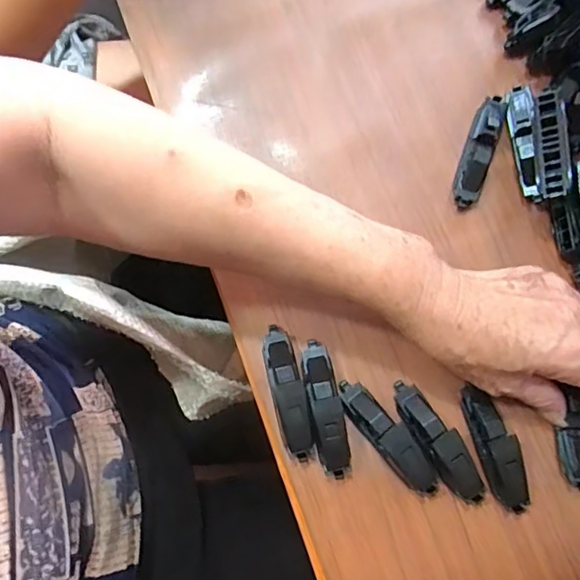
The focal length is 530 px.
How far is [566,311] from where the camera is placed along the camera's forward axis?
0.28 m

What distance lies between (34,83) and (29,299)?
223 mm

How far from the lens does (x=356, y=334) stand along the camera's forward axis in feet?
1.13

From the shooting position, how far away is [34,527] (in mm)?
279

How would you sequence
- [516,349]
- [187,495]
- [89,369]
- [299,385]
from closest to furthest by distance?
[516,349] → [299,385] → [89,369] → [187,495]

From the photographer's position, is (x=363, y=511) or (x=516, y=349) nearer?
(x=516, y=349)

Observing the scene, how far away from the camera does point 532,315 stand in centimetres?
28.3

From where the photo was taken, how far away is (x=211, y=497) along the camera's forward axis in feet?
1.65

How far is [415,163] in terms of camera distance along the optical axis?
37.3cm

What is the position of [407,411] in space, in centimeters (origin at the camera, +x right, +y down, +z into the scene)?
(7.2, 7.5, 32.7)

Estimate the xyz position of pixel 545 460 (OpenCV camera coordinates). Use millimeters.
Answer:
(161, 107, 335)

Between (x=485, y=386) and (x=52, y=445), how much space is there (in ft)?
0.84

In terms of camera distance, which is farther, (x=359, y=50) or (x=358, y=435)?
(x=359, y=50)

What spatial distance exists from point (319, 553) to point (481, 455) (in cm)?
11.6

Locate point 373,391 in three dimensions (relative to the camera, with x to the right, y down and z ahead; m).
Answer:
(0.052, 0.064, 0.334)

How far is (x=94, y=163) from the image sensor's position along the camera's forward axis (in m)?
0.24

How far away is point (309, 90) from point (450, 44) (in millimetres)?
110

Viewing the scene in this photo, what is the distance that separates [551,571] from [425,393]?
0.418 ft

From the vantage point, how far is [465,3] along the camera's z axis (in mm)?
395

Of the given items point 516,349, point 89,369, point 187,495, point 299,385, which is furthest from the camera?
point 187,495

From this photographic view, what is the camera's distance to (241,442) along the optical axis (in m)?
0.53

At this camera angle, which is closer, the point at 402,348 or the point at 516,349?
the point at 516,349

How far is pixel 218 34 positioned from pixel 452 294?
10.04 inches
